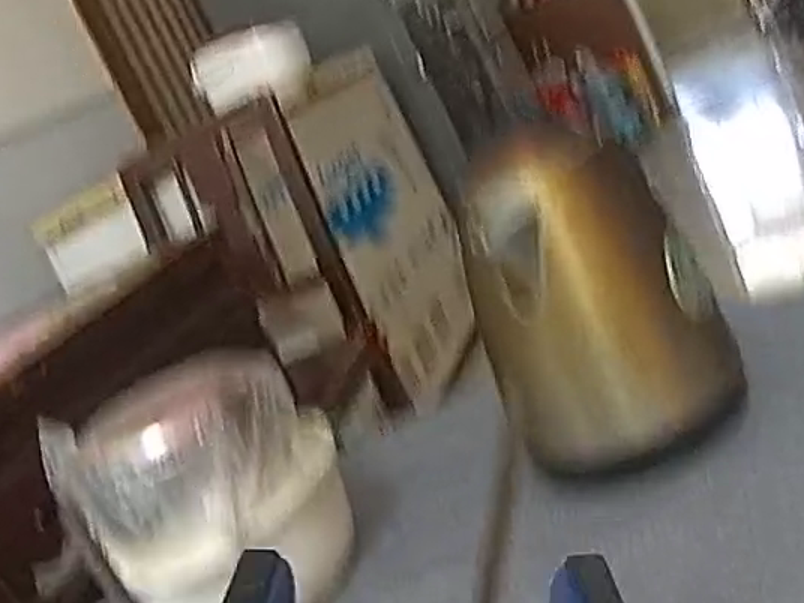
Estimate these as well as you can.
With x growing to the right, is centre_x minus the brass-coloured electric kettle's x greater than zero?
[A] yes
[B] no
[B]
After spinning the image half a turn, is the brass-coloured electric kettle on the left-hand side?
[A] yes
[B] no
[A]
